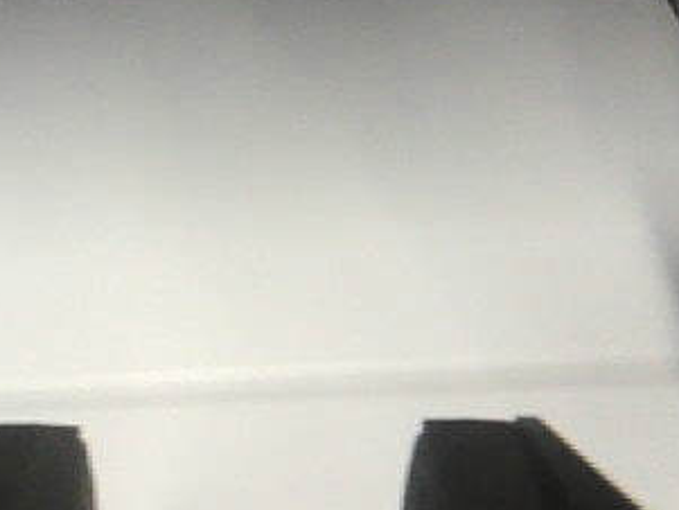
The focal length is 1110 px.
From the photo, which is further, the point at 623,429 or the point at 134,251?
the point at 134,251

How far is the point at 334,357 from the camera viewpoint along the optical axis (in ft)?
0.881

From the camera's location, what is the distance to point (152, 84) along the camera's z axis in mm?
356

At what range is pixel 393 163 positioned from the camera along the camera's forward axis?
12.70 inches

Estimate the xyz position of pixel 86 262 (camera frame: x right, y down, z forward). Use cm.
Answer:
(-6.7, 0.2, 29.5)

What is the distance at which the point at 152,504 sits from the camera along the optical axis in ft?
0.788

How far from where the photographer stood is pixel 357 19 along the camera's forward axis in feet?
1.248

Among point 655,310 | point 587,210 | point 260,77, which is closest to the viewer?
point 655,310

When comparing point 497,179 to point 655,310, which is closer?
point 655,310

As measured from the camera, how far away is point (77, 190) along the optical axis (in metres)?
0.317

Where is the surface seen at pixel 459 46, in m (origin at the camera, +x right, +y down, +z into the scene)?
(0.039, -0.068, 0.367)

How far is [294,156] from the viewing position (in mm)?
327

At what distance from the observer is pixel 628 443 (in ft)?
0.820

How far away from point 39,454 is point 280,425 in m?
0.155

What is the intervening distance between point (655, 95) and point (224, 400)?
0.168 m

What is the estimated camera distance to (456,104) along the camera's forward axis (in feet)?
1.125

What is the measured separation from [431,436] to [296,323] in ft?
0.559

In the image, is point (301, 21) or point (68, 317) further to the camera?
point (301, 21)

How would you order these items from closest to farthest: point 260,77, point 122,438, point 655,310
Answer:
point 122,438 → point 655,310 → point 260,77

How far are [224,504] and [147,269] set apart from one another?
0.076 m

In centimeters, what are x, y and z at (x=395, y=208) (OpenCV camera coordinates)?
(1.5, -1.3, 30.8)

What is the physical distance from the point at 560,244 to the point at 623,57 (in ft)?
0.303

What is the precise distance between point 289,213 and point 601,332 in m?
0.088
